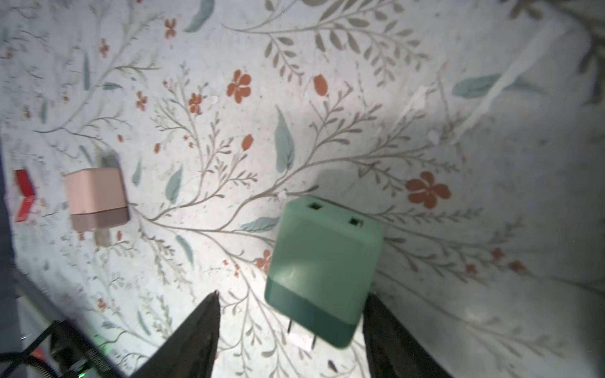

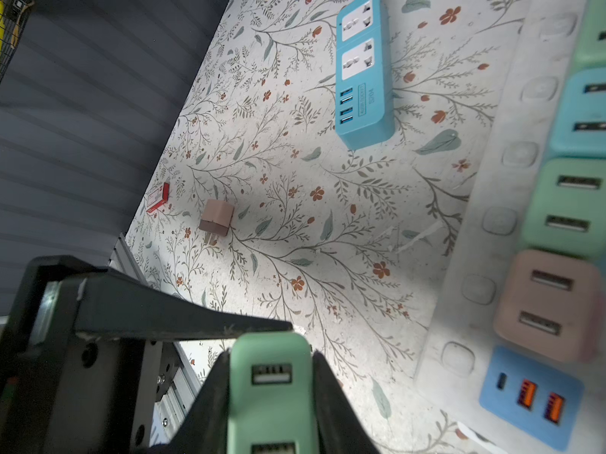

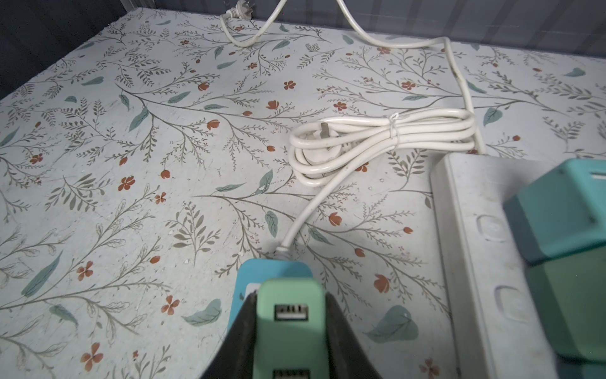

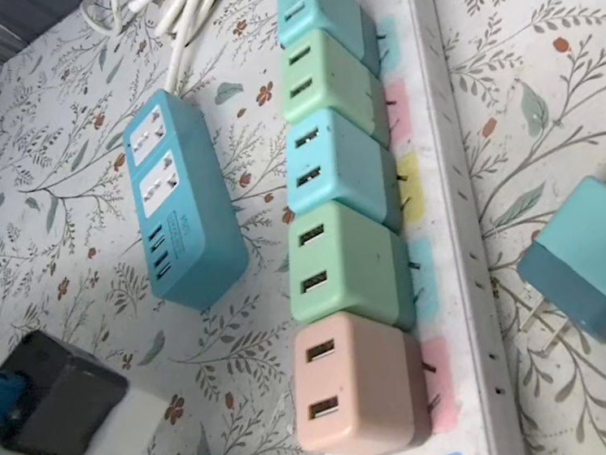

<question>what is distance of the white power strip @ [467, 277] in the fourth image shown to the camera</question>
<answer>About 0.213 meters from the camera.</answer>
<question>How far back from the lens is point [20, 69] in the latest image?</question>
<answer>Approximately 0.783 meters.</answer>
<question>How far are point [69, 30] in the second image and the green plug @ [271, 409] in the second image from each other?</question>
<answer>Close to 0.657 meters.</answer>
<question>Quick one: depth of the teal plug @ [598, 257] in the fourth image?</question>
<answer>I'd say 0.174 meters.</answer>
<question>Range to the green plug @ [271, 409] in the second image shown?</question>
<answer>Depth: 0.074 meters.</answer>
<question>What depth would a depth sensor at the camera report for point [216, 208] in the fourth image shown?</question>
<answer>The camera is 0.373 meters from point [216, 208] in the fourth image shown.</answer>
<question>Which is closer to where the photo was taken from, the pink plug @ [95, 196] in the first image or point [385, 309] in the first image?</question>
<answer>Point [385, 309] in the first image is nearer the lens.</answer>
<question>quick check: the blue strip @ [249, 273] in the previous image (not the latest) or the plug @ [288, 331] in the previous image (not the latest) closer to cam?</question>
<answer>Looks like the plug.</answer>
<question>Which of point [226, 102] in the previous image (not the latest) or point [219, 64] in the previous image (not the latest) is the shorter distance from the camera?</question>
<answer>Point [226, 102] in the previous image (not the latest) is the nearer one.</answer>
